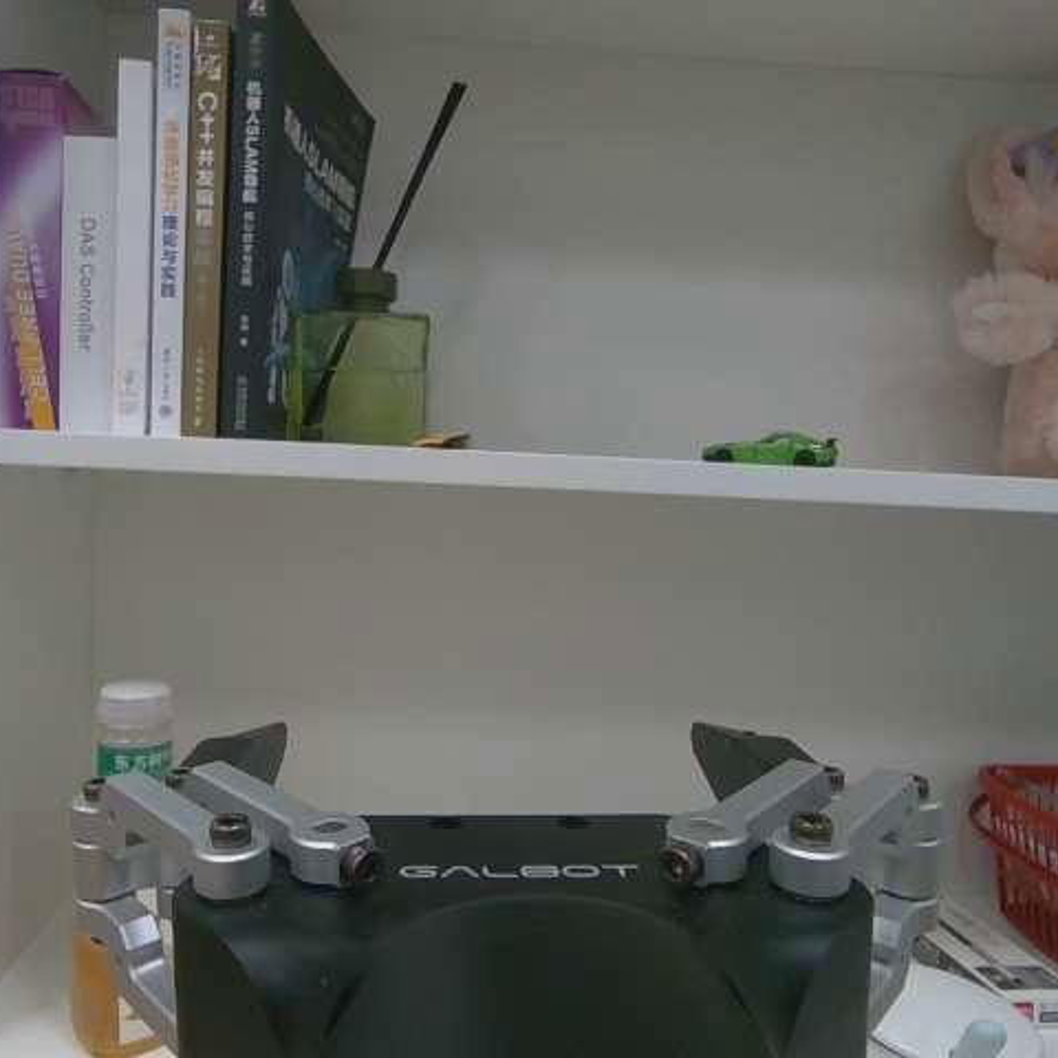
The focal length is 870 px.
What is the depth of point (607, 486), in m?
0.43
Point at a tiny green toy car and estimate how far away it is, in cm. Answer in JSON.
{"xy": [807, 446], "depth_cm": 54.0}
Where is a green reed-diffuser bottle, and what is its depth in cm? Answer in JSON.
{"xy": [358, 375], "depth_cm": 55.9}
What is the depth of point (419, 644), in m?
0.70
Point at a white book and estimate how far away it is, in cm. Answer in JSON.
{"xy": [137, 76], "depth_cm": 47.8}
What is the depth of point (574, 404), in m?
0.69
